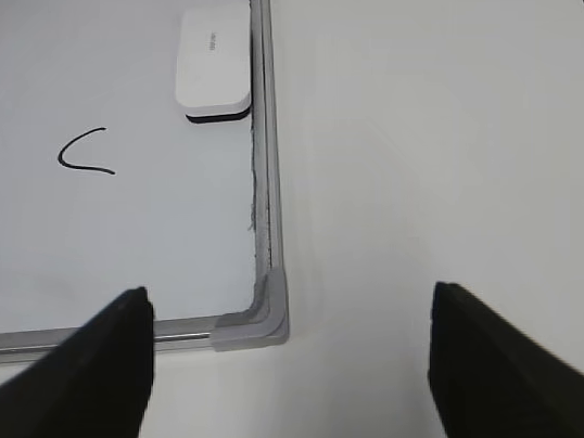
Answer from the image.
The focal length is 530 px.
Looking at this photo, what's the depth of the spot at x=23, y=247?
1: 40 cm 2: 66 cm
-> 1
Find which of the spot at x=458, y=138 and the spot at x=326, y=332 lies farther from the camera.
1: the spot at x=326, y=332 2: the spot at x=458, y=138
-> 2
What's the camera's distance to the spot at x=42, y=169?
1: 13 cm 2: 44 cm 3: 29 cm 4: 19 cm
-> 2
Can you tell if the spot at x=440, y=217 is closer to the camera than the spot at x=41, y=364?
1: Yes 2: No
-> 2
